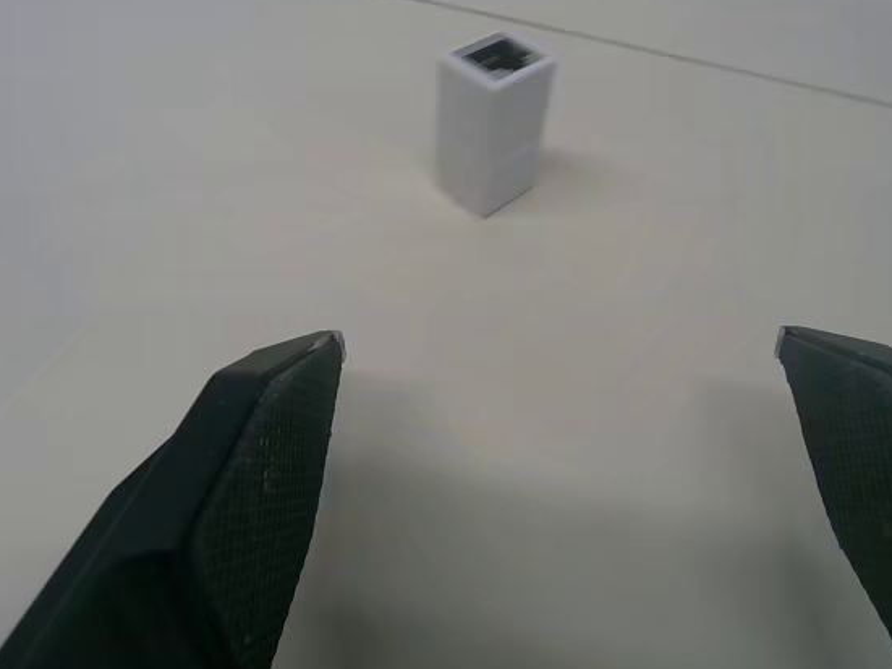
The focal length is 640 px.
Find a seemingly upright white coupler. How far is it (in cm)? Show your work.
Pixel: (494, 125)
Endpoints: (470, 211), (503, 33)
Apparent size = √((503 - 470)² + (211 - 33)²) = 181 px
Physical size ≈ 4.3 cm
Distance = focal length · physical size / apparent size = 640 · 4.3 / 181 = 15.2 cm
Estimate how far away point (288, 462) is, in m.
0.077
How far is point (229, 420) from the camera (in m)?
0.067
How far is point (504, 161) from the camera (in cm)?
15.2
